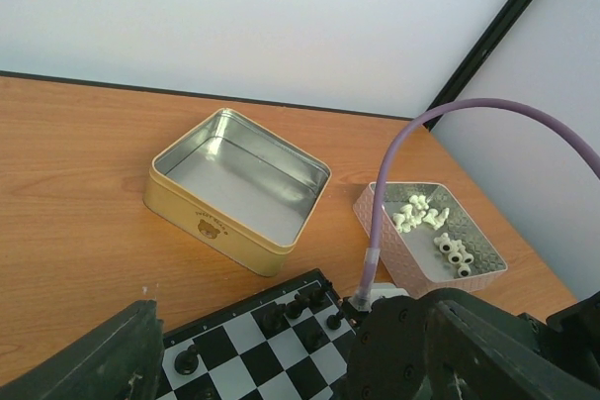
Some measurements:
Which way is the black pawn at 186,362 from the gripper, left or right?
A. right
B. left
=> B
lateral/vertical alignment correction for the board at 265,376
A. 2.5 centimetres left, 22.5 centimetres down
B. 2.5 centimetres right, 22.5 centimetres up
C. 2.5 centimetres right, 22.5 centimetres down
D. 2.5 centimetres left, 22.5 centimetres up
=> A
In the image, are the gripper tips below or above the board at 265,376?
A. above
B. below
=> A
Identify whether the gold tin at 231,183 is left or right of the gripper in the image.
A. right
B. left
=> B
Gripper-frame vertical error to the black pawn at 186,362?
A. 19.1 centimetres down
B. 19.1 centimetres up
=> A
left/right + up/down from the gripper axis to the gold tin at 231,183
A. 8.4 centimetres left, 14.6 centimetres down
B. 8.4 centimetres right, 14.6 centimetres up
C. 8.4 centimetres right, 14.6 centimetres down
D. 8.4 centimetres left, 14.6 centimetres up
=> A
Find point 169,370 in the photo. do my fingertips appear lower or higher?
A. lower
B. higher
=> B
